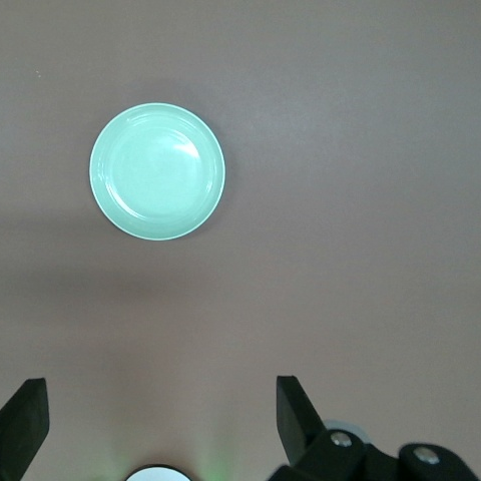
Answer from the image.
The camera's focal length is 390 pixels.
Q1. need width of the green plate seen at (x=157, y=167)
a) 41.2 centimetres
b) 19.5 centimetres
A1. b) 19.5 centimetres

